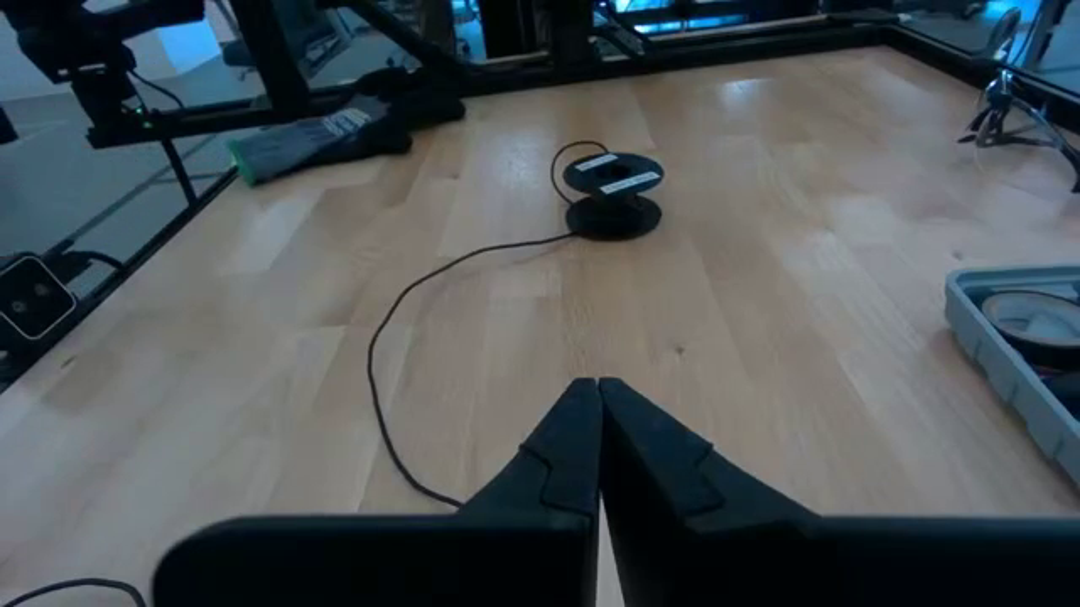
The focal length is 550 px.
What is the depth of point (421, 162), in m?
0.520
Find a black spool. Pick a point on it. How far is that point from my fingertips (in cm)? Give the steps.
Where the fingertips would meet: pixel (599, 399), depth ≈ 10.9 cm
Black spool: pixel (613, 216), depth ≈ 36.9 cm
Forward = object depth - fingertip depth = 36.9 - 10.9 = 26.0 cm
Right of the fingertips ≈ 3.5 cm
Down from the fingertips ≈ -7.8 cm
Total distance = sqrt(forward^2 + right^2 + down^2) = sqrt(26.0^2 + 3.5^2 + (-7.8)^2) = 27.4 cm
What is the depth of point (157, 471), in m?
0.259
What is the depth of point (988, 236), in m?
0.321
